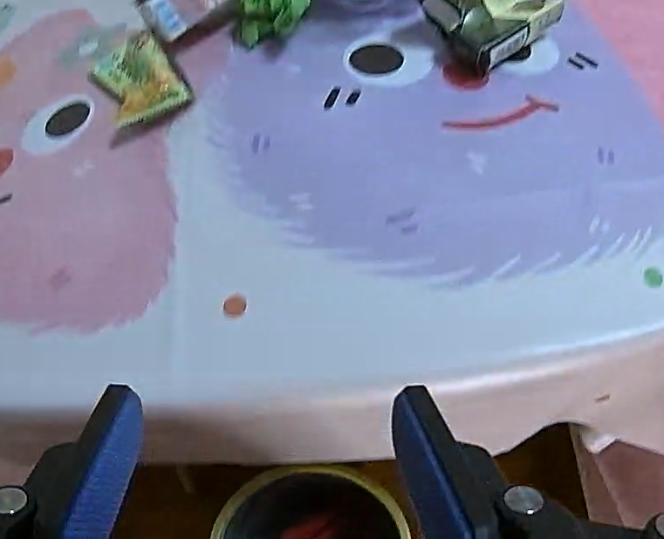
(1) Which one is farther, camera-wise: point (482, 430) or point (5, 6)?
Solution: Point (5, 6).
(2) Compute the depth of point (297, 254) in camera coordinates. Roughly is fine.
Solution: 12 inches.
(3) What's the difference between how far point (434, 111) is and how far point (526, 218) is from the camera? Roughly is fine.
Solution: 2 inches.
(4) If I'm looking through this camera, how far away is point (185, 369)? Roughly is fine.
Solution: 11 inches.
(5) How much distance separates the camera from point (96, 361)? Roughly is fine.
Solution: 11 inches.
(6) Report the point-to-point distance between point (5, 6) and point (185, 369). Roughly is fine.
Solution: 25 inches.
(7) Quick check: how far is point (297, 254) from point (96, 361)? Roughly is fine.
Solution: 5 inches.
